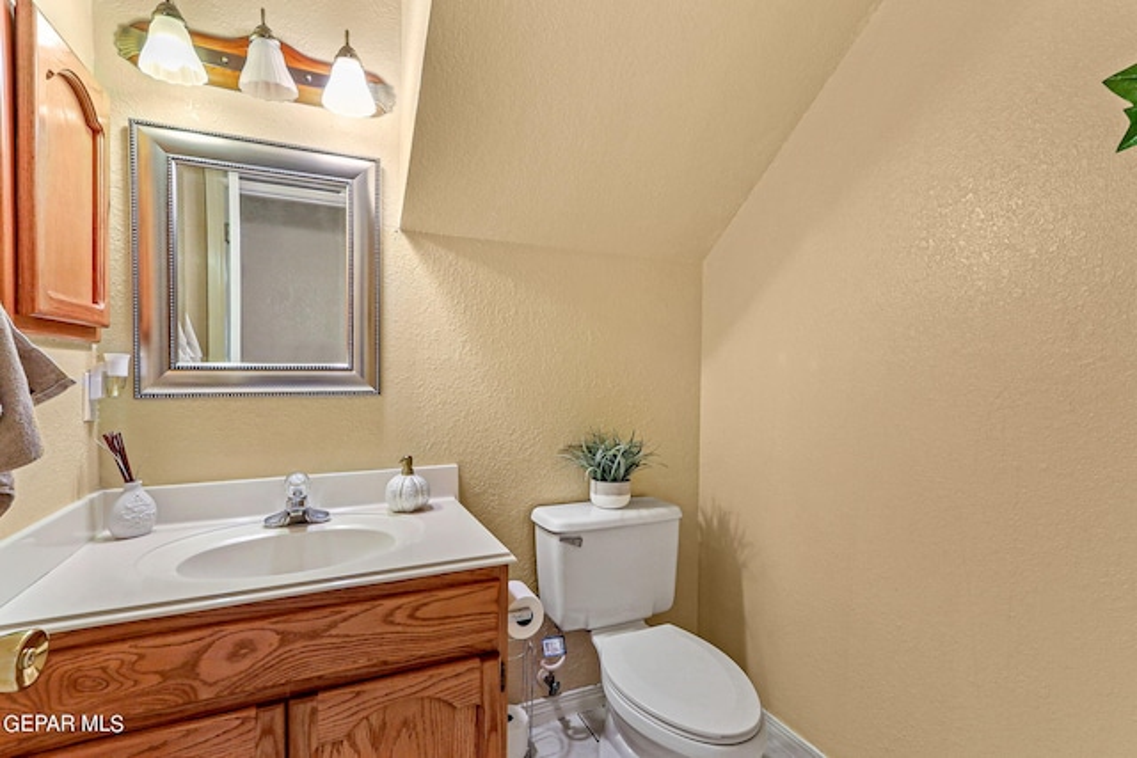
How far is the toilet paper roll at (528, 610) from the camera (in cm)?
128.9
